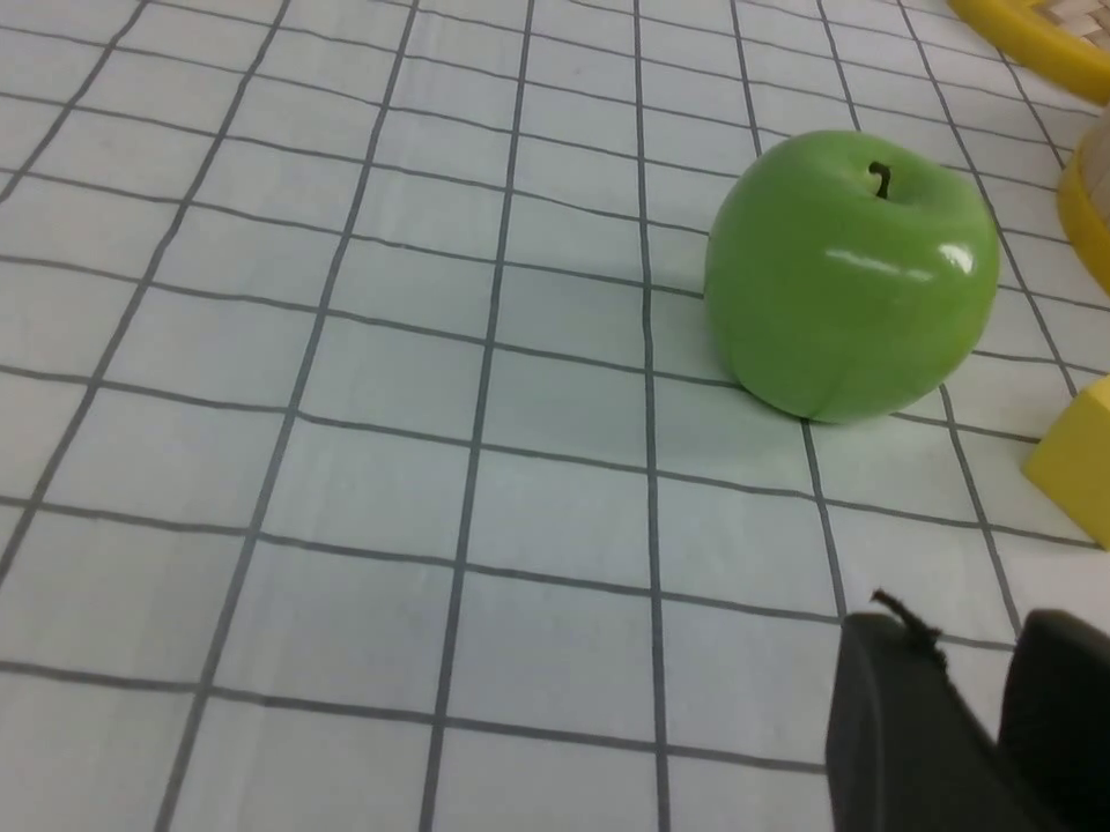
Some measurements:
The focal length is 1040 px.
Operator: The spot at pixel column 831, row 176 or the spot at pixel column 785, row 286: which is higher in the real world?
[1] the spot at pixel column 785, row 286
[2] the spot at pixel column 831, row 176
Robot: 2
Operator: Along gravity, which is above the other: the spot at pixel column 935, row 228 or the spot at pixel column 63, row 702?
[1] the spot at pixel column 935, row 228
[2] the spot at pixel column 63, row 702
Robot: 1
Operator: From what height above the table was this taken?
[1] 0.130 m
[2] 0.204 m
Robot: 2
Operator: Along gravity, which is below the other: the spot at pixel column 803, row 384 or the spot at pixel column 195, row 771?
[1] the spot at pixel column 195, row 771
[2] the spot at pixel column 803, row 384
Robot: 1
